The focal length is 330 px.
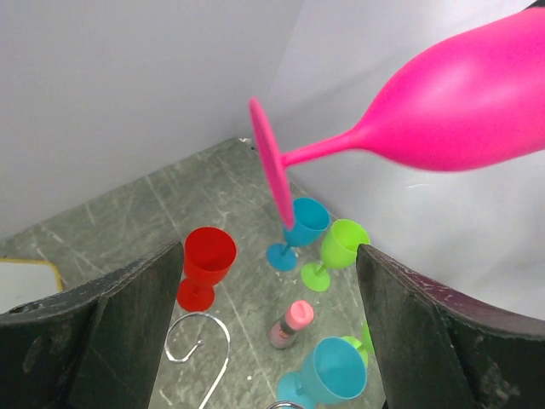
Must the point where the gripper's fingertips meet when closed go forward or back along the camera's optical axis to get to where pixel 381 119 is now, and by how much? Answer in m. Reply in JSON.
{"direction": "forward", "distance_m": 0.033}

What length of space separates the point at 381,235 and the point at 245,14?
638 mm

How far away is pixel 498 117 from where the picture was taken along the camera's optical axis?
0.164m

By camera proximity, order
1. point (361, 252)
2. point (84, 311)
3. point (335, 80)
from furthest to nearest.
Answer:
point (335, 80) > point (361, 252) > point (84, 311)

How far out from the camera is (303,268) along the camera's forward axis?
2.526ft

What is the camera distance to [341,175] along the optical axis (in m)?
0.910

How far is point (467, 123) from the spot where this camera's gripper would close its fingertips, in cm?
11.7

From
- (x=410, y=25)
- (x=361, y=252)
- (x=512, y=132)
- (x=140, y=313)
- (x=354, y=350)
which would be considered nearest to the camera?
(x=140, y=313)

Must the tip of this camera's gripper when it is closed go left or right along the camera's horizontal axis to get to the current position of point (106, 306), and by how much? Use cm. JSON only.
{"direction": "left", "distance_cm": 4.3}

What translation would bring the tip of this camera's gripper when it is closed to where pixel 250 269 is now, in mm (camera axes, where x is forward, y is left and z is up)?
(574, 46, -117)

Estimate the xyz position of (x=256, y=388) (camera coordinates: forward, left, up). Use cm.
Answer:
(56.9, 2.6, -31.3)

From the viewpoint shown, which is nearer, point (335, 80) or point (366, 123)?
point (366, 123)

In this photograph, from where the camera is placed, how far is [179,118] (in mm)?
739

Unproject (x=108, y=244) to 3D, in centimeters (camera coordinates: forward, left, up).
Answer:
(64.9, 31.9, -7.3)

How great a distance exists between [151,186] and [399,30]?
2.083ft

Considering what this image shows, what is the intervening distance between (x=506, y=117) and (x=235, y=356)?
22.07 inches

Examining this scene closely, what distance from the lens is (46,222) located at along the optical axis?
63.4 centimetres

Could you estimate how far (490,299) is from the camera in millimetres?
809

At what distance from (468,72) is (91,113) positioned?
56.9cm

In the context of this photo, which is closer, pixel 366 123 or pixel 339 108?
pixel 366 123

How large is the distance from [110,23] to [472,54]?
491 mm

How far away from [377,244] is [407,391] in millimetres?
885

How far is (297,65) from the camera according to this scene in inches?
33.30

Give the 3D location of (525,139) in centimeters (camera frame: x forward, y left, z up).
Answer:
(17.1, -13.2, 3.5)

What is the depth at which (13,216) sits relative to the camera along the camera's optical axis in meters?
0.575

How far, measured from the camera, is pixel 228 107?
0.859 m

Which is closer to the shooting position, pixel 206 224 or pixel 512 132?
pixel 512 132
